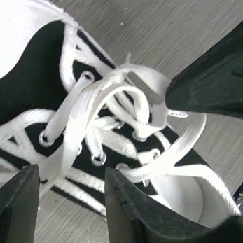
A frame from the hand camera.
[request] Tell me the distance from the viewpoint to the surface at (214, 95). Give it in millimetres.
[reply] Approximately 154 mm
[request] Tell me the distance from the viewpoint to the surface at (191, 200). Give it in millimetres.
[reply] Approximately 238 mm
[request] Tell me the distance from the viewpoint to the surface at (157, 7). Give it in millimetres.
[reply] Approximately 250 mm
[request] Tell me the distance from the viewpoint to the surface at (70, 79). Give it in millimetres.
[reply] Approximately 161 mm
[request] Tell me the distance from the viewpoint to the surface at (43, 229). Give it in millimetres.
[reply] Approximately 214 mm
